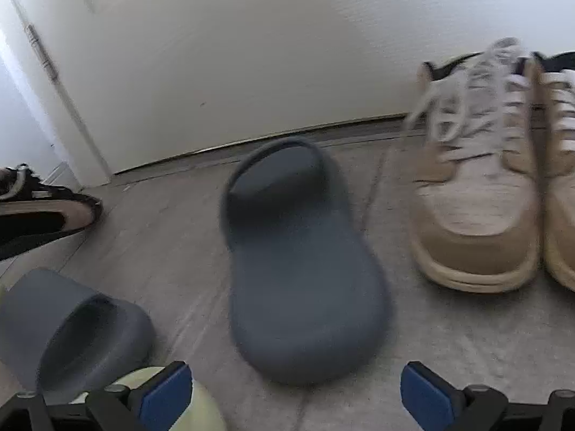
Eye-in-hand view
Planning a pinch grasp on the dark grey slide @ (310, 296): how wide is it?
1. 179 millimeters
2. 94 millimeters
2
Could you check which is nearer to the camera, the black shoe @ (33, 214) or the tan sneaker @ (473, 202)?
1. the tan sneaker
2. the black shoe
1
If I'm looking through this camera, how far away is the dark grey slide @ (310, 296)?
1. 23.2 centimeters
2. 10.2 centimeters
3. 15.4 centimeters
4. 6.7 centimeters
1
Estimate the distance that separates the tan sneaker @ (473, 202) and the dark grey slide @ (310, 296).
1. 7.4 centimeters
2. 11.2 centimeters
2
